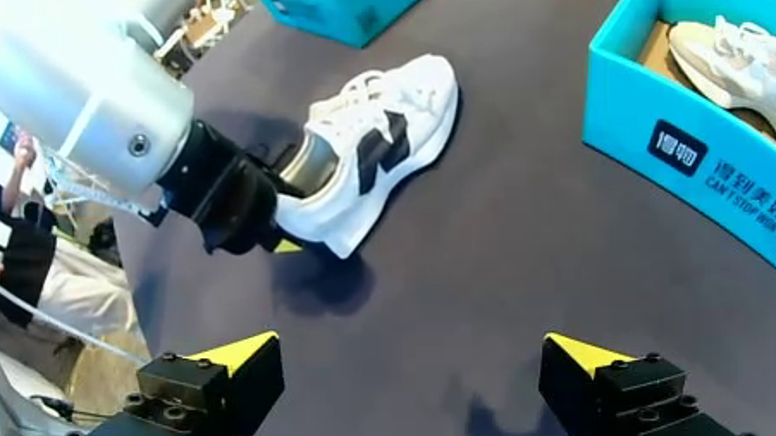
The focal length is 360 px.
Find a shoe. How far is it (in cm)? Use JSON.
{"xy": [382, 130], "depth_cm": 37.9}
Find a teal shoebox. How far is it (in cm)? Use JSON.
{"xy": [695, 164], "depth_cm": 26.3}
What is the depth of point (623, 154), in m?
0.34
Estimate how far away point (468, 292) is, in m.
0.36
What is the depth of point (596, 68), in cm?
27.7
